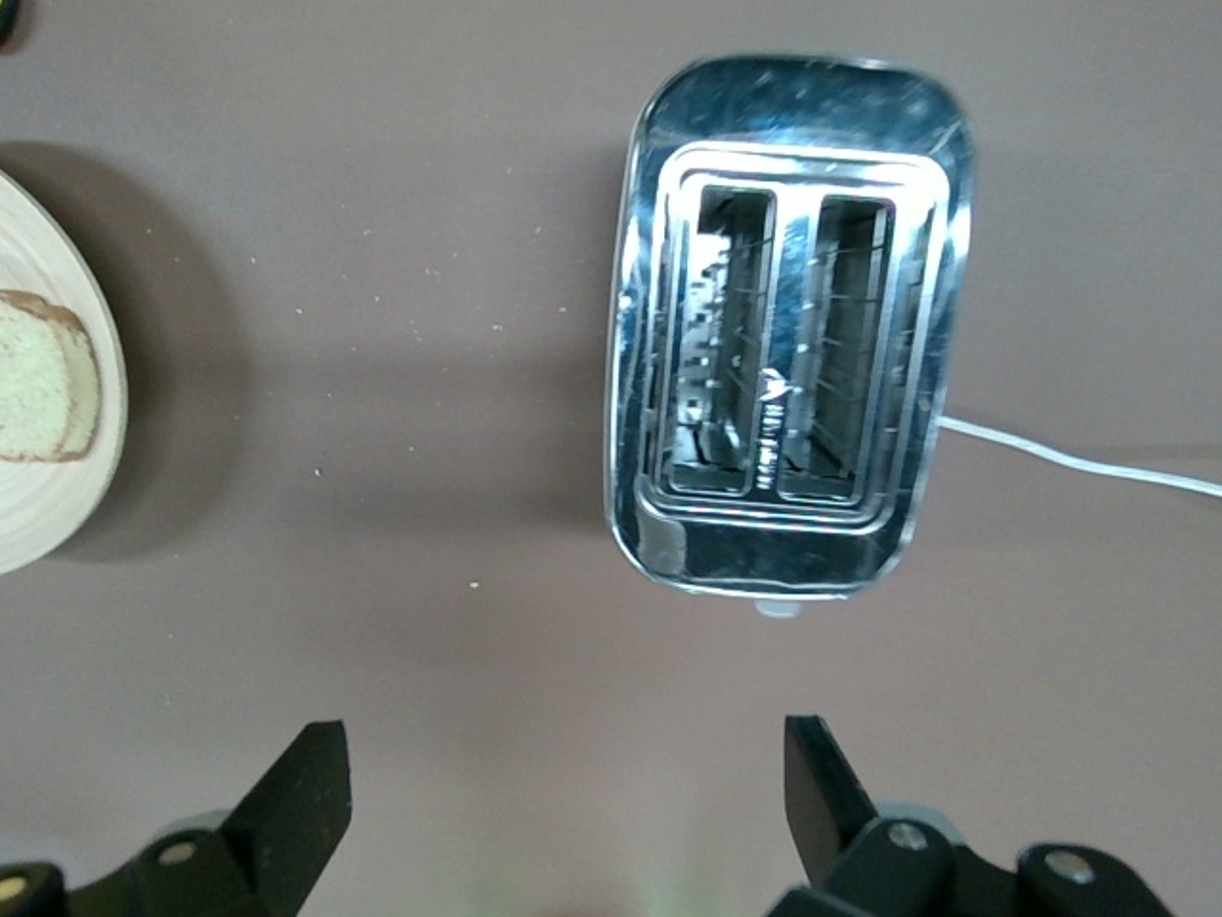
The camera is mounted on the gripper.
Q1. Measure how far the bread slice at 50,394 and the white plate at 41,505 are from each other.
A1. Roughly 88 mm

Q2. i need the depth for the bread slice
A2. Roughly 505 mm

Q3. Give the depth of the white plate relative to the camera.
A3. Roughly 533 mm

